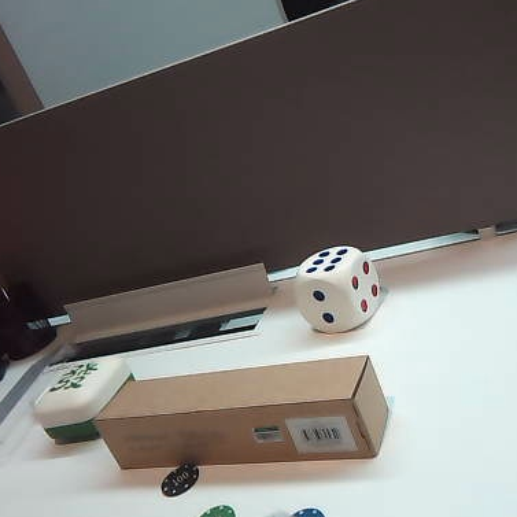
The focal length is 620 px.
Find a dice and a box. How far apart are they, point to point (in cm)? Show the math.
Dice: at (336, 281), depth ≈ 72.6 cm
Box: at (316, 409), depth ≈ 54.5 cm
Difference across the image ≈ 11.4 cm
Depth difference = 72.6 - 54.5 = 18.1 cm
Straight-line distance = √(difference across the image² + depth difference²) = √(11.4² + 18.1²) = 21.4 cm
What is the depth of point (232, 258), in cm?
94.8
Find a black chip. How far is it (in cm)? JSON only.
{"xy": [181, 477], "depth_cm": 61.6}
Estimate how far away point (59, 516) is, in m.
0.630
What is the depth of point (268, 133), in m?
0.827
